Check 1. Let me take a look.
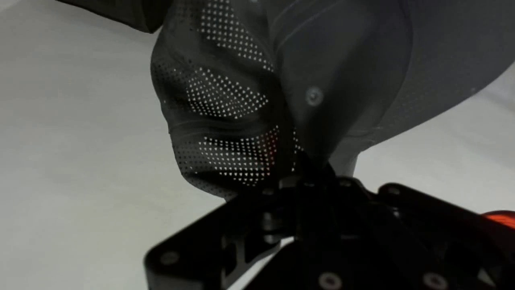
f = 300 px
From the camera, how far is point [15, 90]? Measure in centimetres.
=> 85.4
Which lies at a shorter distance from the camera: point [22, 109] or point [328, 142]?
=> point [328, 142]
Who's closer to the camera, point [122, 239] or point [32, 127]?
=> point [122, 239]
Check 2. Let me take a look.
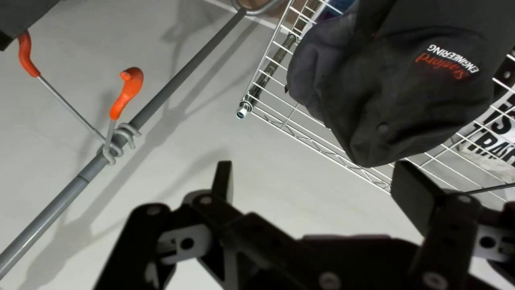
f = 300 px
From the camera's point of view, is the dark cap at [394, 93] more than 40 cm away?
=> No.
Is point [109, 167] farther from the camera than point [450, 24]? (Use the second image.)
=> Yes.
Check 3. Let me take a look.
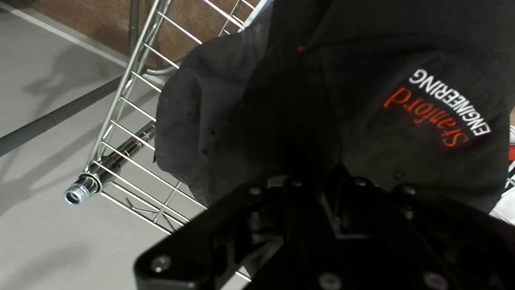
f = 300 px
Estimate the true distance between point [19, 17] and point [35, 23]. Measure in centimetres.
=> 6.7
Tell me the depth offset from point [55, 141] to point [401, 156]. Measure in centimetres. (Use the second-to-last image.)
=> -35.9
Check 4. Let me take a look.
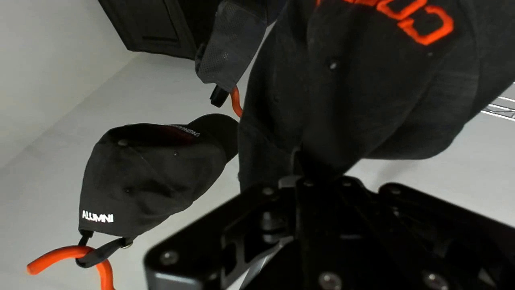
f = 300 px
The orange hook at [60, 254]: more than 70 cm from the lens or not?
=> No.
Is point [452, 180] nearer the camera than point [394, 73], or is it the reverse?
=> point [394, 73]
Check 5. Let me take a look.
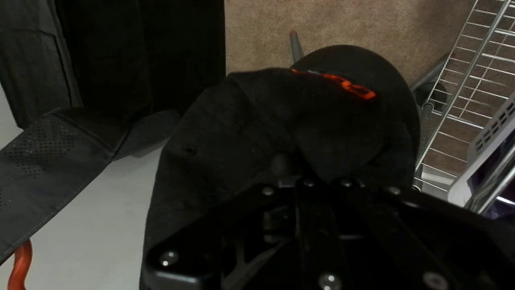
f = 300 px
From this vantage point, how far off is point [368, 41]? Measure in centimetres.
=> 113.8
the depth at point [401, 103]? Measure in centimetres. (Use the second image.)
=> 34.9
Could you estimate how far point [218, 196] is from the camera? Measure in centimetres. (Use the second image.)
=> 12.3
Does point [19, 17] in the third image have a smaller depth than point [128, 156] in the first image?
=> No.
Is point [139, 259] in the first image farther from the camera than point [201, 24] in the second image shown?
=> No.
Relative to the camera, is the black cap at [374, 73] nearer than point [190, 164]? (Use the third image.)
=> Yes.
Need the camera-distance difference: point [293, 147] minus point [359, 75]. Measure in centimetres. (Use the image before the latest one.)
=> 3.9
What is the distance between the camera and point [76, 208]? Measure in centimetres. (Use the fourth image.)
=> 99.4
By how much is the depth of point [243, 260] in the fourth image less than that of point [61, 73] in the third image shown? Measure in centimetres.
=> 93.1
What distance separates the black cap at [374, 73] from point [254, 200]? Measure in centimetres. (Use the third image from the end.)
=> 9.3
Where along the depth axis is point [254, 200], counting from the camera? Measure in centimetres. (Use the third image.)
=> 11.6
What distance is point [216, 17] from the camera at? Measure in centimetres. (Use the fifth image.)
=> 132.7
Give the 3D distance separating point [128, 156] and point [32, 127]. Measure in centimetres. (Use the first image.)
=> 28.5
